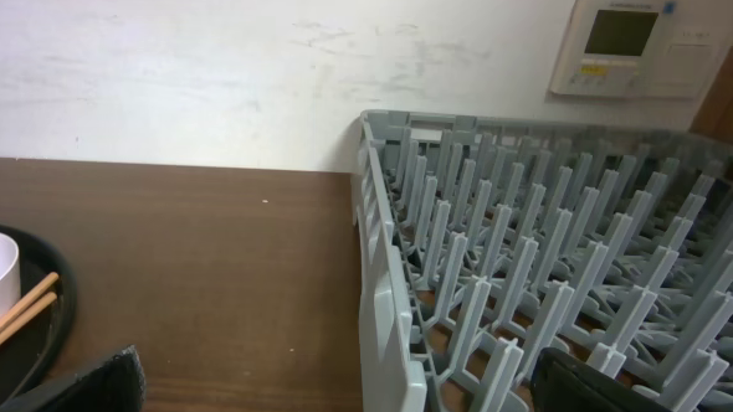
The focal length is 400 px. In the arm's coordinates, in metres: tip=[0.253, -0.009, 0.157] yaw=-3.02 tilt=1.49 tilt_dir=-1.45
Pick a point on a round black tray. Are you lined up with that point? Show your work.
Round black tray: at (14, 367)
Going straight down, the gripper lands: below the image
Error right in the image ≈ -0.216 m
Error up in the image ≈ 0.127 m
Image right, in the arm's axes = (cos(yaw), sin(yaw)) = (cos(-3.02), sin(-3.02)) = (-0.993, -0.121)
Image up, in the arm's axes = (-sin(yaw), cos(yaw)) = (0.121, -0.993)
Move = error right * image right + error up * image up = -0.216 * (-0.993, -0.121) + 0.127 * (0.121, -0.993) = (0.230, -0.100) m
Target = tip + move = (0.253, -0.009) + (0.230, -0.100) = (0.483, -0.109) m
Length of the move = sqrt(0.230^2 + (-0.100)^2) = 0.251 m
Lined up (within 0.02 m)? 0.251 >= 0.02, so no
